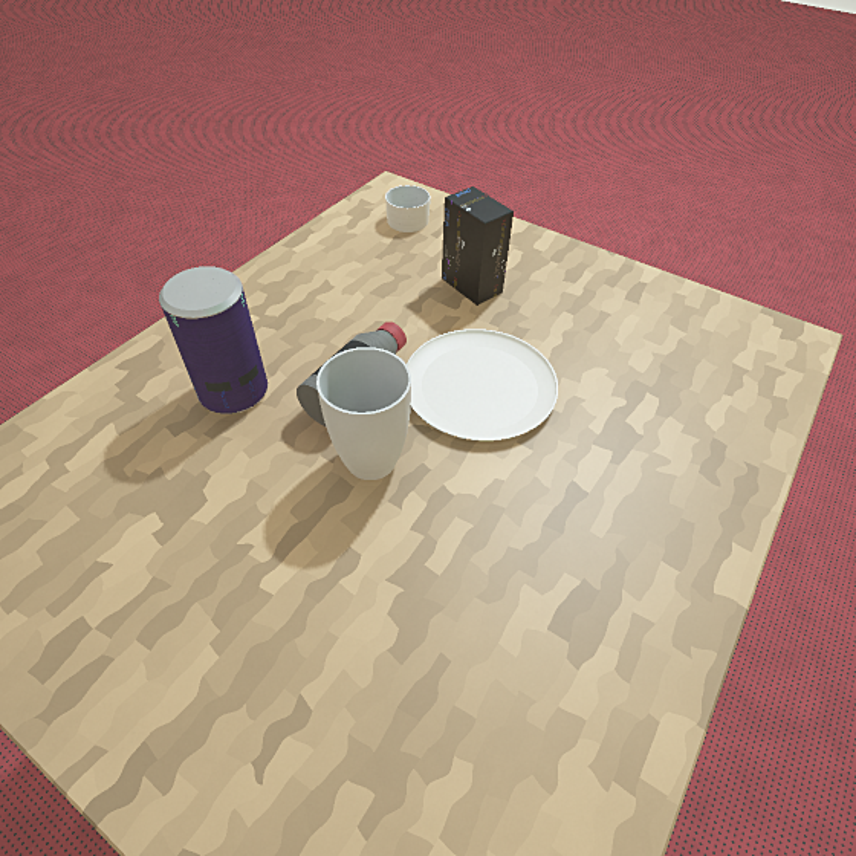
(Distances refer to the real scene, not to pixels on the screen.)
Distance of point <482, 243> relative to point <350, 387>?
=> 0.224m
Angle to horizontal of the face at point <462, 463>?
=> 0°
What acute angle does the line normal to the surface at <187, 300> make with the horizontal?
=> 90°
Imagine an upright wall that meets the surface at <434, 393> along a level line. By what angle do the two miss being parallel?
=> 90°
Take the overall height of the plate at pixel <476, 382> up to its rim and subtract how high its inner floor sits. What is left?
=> 0.008m
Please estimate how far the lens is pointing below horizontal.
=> 50°
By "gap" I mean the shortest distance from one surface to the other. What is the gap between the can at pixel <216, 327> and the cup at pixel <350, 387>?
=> 0.091m
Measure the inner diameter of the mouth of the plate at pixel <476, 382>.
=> 0.147m
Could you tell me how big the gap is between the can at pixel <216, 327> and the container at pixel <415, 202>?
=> 0.288m
